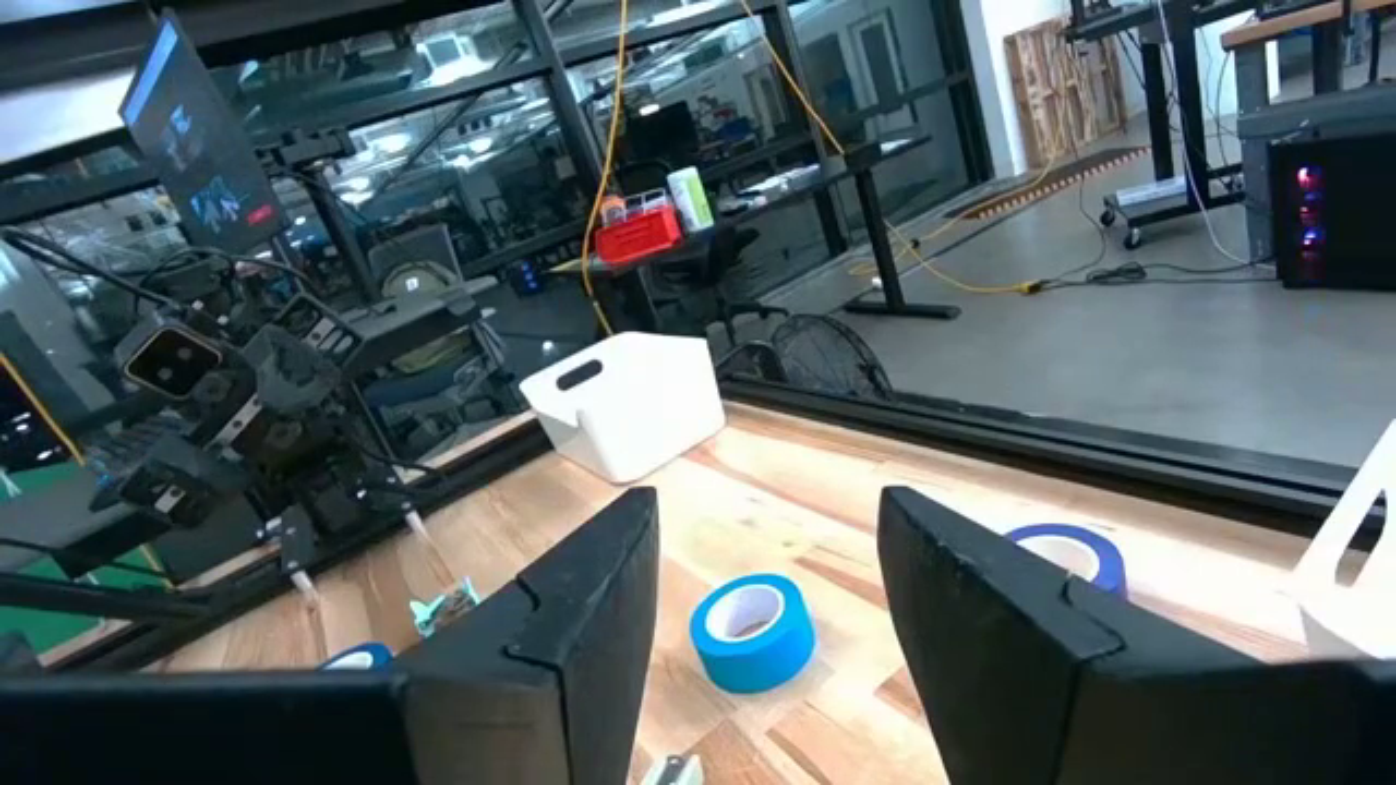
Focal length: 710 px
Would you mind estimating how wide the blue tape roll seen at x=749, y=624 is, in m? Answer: 0.057 m
